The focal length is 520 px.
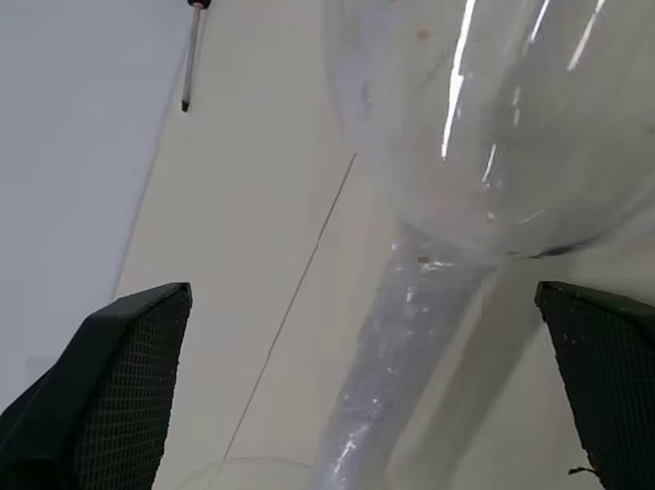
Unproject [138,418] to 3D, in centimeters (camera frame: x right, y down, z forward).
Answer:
(-2.7, 2.4, 7.2)

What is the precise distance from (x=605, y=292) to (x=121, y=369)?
8.5cm

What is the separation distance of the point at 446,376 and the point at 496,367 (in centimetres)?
1.7

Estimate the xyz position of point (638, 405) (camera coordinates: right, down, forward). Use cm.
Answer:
(4.4, 2.2, 7.3)

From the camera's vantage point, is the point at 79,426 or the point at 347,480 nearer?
the point at 79,426

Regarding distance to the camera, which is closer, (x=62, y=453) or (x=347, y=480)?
(x=62, y=453)

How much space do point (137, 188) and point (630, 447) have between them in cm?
55.4

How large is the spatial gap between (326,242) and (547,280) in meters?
0.119

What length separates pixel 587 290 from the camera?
9.3cm

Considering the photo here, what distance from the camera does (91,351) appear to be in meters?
0.067

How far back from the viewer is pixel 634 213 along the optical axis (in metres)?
0.096

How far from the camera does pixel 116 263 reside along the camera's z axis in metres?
0.594

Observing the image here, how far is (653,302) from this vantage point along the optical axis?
3.67 inches

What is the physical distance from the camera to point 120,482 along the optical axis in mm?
66

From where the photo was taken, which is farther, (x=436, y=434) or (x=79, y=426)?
(x=436, y=434)

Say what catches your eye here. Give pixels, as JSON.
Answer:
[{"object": "thin stem", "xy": [391, 354]}]

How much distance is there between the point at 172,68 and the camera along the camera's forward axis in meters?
0.487

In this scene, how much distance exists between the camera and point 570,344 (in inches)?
3.57
